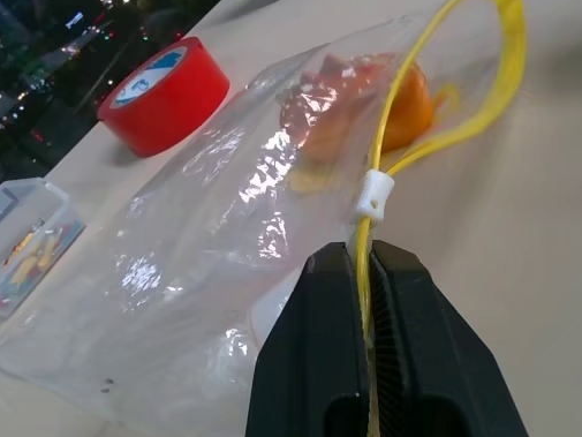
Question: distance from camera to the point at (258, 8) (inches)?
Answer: about 20.7 in

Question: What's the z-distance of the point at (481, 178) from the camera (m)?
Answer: about 0.160 m

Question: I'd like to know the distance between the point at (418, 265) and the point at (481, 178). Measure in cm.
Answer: about 9.5 cm

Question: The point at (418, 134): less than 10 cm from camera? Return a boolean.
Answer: false

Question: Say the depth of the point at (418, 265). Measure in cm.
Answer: about 7.9 cm

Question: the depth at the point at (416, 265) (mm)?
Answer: about 79 mm

